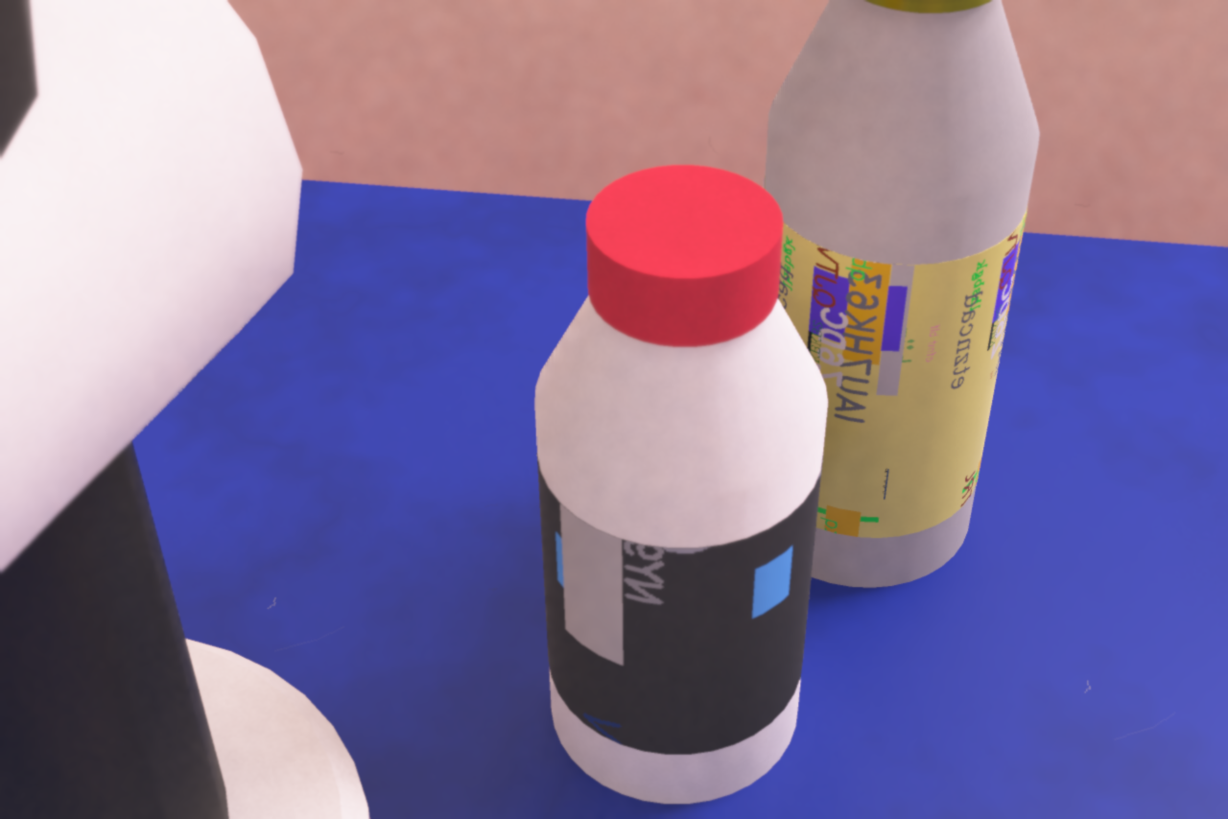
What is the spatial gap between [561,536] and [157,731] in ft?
0.26

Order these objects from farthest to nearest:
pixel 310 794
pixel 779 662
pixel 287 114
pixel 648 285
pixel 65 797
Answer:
pixel 287 114 > pixel 779 662 > pixel 310 794 > pixel 648 285 > pixel 65 797

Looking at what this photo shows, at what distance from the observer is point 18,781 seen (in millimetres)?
211

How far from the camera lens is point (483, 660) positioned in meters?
0.34

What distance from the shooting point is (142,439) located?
393 millimetres

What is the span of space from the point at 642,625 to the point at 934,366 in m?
0.08

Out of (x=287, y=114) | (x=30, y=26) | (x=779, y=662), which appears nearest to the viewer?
(x=30, y=26)

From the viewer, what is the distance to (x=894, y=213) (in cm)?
29.3

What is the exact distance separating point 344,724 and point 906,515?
4.70 inches

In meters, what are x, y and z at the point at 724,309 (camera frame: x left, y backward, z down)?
(-0.016, -0.251, -0.015)

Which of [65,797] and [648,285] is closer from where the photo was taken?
[65,797]

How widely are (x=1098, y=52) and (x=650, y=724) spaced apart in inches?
16.11

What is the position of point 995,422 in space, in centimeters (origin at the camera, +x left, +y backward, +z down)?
(-8.9, -39.4, 0.3)

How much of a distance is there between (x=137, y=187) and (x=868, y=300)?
0.519ft

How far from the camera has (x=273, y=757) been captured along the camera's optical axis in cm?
28.1

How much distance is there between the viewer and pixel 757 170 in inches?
26.60

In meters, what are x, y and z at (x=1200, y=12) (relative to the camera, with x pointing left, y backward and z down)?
(-0.210, -0.605, -0.142)

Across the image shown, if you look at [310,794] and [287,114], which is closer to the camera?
[310,794]

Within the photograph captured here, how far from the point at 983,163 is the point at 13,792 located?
18.4cm

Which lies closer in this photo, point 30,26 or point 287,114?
point 30,26

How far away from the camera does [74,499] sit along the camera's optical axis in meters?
0.20

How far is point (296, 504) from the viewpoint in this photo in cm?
37.6

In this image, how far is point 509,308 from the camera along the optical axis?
1.406 feet
